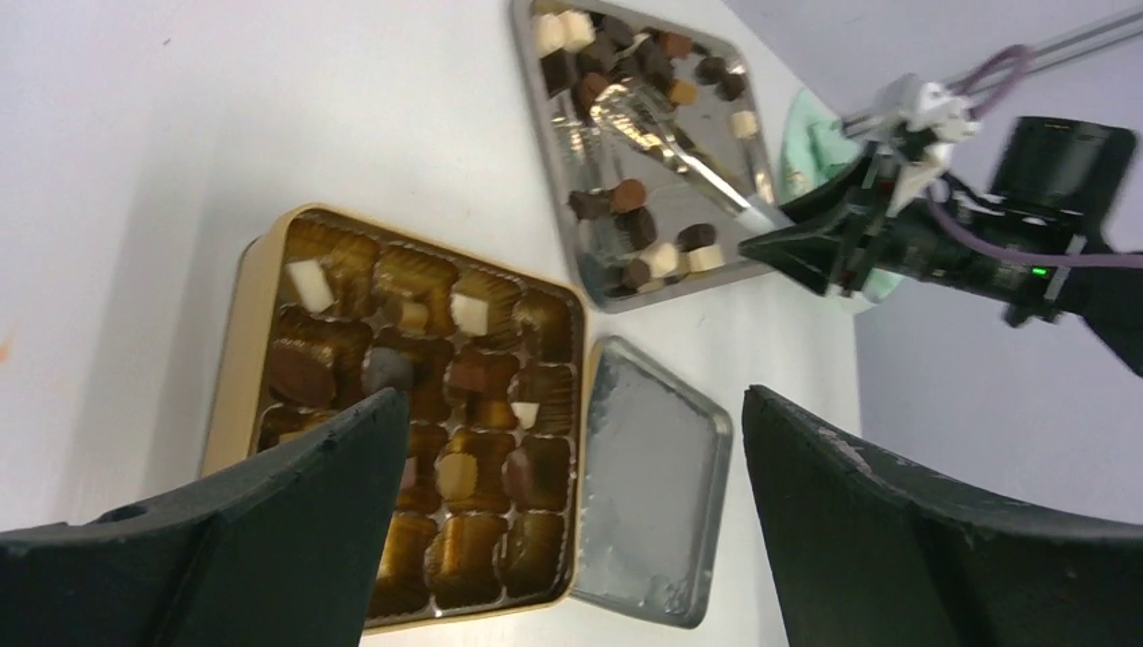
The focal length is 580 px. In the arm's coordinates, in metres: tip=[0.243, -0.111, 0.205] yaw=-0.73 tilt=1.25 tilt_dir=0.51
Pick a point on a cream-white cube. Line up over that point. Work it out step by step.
Cream-white cube: pixel (303, 270)
Going straight down, the gripper lands at: (303, 430)
Offset right in the image: about -0.018 m
Offset up in the image: about 0.071 m
Image right, in the arm's axes = (cos(yaw), sin(yaw)) = (cos(-0.73), sin(-0.73)) = (0.745, -0.667)
Image up, in the arm's axes = (-sin(yaw), cos(yaw)) = (0.667, 0.745)
Move = offset right * image right + offset up * image up = -0.018 * (0.745, -0.667) + 0.071 * (0.667, 0.745) = (0.034, 0.065) m
Target = tip + move = (0.243, -0.111) + (0.034, 0.065) = (0.277, -0.046) m
Length of the move = sqrt(0.034^2 + 0.065^2) = 0.073 m
Lined up before moving (within 0.02 m)? 0.073 >= 0.02, so no
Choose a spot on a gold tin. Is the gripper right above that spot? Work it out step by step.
Gold tin: pixel (481, 549)
Going straight down, the gripper lands at: (303, 430)
Offset right in the image: about 0.083 m
Offset up in the image: about -0.060 m
Image right, in the arm's axes = (cos(yaw), sin(yaw)) = (cos(-0.73), sin(-0.73)) = (0.745, -0.667)
Image up, in the arm's axes = (-sin(yaw), cos(yaw)) = (0.667, 0.745)
Move = offset right * image right + offset up * image up = 0.083 * (0.745, -0.667) + (-0.060) * (0.667, 0.745) = (0.022, -0.100) m
Target = tip + move = (0.243, -0.111) + (0.022, -0.100) = (0.265, -0.211) m
Length of the move = sqrt(0.022^2 + (-0.100)^2) = 0.102 m
Lined up (within 0.02 m)? 0.102 >= 0.02, so no
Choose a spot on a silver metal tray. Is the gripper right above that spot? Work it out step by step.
Silver metal tray: pixel (661, 432)
Going straight down, the gripper lands at: (303, 430)
Offset right in the image: about 0.280 m
Offset up in the image: about 0.006 m
Image right, in the arm's axes = (cos(yaw), sin(yaw)) = (cos(-0.73), sin(-0.73)) = (0.745, -0.667)
Image up, in the arm's axes = (-sin(yaw), cos(yaw)) = (0.667, 0.745)
Move = offset right * image right + offset up * image up = 0.280 * (0.745, -0.667) + 0.006 * (0.667, 0.745) = (0.213, -0.182) m
Target = tip + move = (0.243, -0.111) + (0.213, -0.182) = (0.456, -0.293) m
Length of the move = sqrt(0.213^2 + (-0.182)^2) = 0.280 m
Lined up (within 0.02 m)? 0.280 >= 0.02, so no
